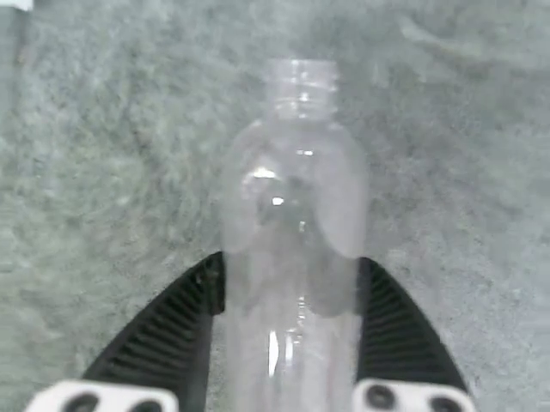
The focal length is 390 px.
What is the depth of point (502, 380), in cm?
18.1
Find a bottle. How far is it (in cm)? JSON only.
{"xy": [295, 195], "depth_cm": 13.3}
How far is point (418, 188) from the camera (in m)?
0.150
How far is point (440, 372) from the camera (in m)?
0.083
